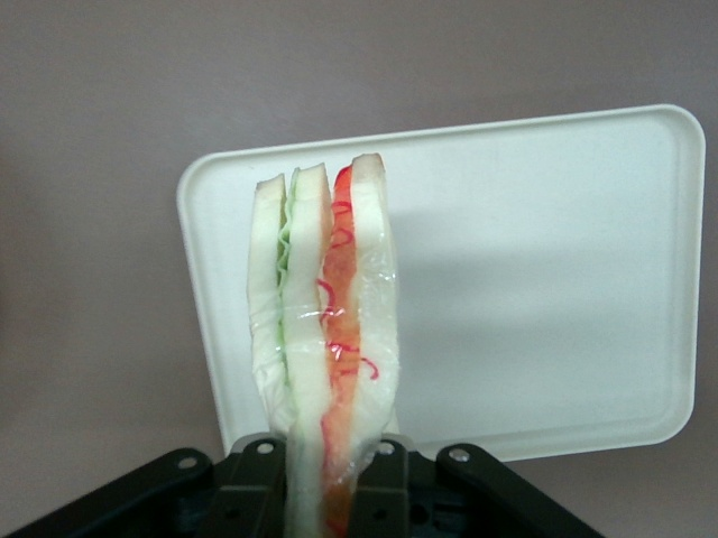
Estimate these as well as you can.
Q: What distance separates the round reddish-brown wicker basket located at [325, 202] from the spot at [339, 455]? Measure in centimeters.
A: No round reddish-brown wicker basket visible.
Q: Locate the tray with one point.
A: [539, 291]
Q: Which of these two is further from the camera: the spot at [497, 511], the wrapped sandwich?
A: The wrapped sandwich.
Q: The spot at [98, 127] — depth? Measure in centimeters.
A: 30.9cm.
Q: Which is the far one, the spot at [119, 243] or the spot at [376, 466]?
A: The spot at [119, 243].
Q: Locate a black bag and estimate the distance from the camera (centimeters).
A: Black bag not found.
